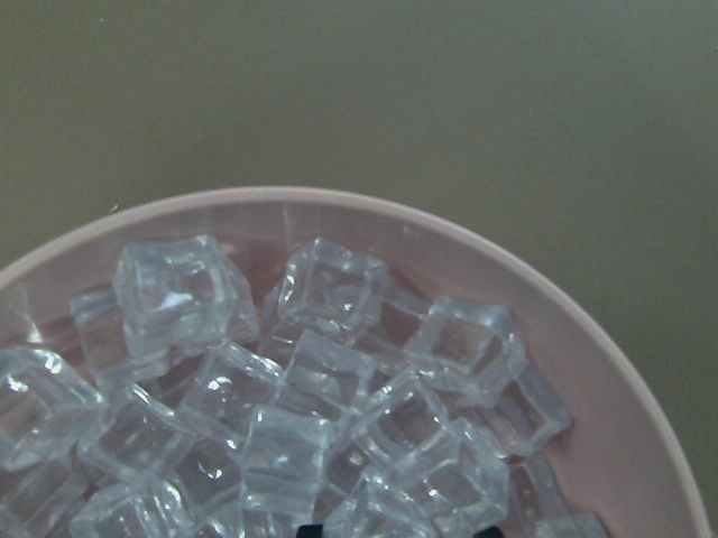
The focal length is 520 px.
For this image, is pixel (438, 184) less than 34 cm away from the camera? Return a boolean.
True

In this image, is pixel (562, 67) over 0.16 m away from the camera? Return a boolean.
True

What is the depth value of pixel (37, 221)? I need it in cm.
Pixel (37, 221) sits about 20.5 cm away.

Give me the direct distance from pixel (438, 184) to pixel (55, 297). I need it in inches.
~6.2 in

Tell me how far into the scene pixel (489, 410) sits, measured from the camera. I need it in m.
About 0.190 m from the camera.

